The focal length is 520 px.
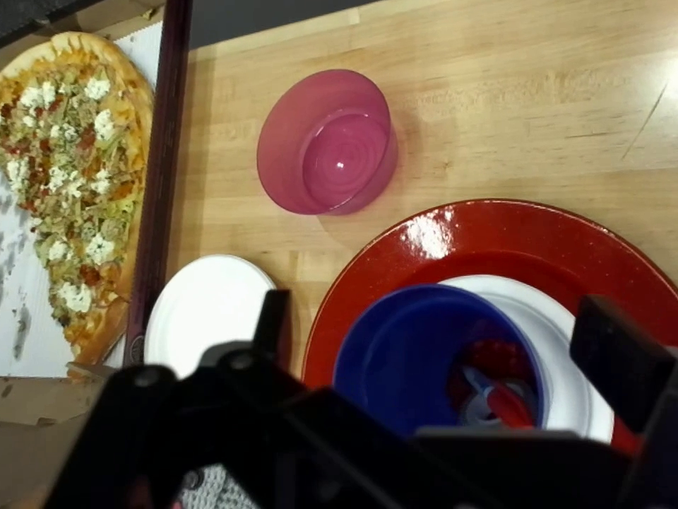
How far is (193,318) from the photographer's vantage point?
48.3 centimetres

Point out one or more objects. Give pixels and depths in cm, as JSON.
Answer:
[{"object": "small white plate", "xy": [548, 322], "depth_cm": 32.9}, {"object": "larger red plate", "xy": [494, 225], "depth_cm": 34.9}, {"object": "blue cup", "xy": [396, 354], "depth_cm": 26.2}, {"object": "pink bowl", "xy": [340, 153], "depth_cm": 44.1}]

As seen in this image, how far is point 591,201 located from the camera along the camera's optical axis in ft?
1.122

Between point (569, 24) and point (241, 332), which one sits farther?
point (241, 332)

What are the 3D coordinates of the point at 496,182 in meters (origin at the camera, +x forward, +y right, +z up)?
(0.375, 0.114, 0.052)

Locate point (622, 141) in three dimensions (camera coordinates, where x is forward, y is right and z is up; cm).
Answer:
(33.9, 18.5, 7.4)

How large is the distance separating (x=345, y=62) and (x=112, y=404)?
0.419m

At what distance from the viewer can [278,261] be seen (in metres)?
0.459

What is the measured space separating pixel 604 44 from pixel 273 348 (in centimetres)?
34.7

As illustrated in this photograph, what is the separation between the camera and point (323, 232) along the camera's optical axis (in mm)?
440

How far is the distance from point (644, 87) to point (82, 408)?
1.867ft

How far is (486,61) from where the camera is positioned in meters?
0.395

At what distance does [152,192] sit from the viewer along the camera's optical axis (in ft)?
1.663

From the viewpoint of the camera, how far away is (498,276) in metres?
0.344

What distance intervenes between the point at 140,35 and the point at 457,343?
0.526 meters

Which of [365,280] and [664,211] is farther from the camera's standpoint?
[365,280]

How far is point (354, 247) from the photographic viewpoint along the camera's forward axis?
0.423 meters

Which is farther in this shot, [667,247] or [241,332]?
[241,332]
